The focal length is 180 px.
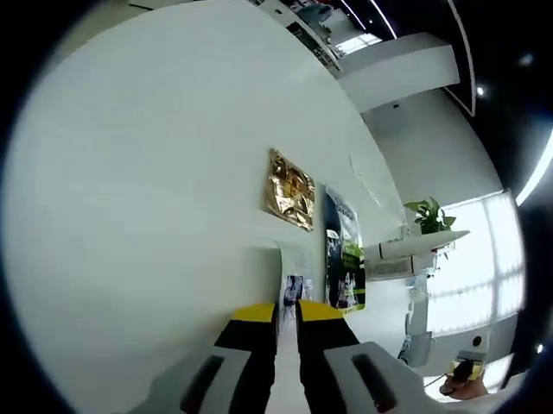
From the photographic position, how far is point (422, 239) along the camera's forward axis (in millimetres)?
203

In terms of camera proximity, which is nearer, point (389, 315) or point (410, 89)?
point (389, 315)

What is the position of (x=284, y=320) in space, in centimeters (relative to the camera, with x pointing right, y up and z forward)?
(0.0, -7.5, 11.9)

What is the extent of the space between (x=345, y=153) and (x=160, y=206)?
328 mm

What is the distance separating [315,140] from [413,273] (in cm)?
23.8

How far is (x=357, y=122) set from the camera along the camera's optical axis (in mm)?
599

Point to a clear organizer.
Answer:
(390, 259)

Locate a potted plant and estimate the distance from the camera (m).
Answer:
(429, 214), 0.831 m

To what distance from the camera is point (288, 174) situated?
161mm

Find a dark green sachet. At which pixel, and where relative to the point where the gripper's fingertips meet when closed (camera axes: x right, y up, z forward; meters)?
[344,257], offset (0.072, 0.005, 0.078)

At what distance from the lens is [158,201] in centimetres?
7.6

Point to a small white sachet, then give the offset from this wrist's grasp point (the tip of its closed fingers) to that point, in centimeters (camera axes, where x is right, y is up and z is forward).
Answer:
(294, 274), offset (1.0, 0.7, 1.3)

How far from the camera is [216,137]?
0.111 metres

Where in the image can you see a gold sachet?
(289, 190)

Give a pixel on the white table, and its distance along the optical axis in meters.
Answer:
(147,190), 0.071 meters

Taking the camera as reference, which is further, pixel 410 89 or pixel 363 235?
pixel 410 89

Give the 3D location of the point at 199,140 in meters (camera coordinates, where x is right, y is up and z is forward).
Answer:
(-0.055, 0.050, 0.100)

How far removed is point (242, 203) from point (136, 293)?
0.279 ft

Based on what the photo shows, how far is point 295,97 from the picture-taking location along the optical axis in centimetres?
22.5

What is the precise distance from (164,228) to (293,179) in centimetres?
11.9

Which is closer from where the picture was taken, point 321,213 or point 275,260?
point 275,260

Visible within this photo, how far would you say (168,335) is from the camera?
0.062 m

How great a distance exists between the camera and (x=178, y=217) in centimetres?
8.3
